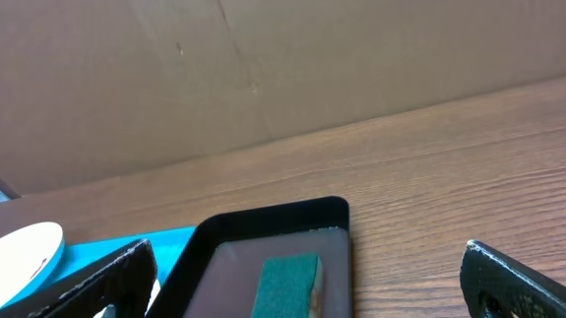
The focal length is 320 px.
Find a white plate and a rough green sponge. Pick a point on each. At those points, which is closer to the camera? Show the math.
White plate: at (28, 250), depth ~ 48.8 cm
Rough green sponge: at (290, 284), depth ~ 28.2 cm
Comparison: 28.2 < 48.8
Answer: rough green sponge
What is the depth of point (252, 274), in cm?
34.3
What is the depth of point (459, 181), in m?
0.385
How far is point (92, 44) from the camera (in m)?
0.595
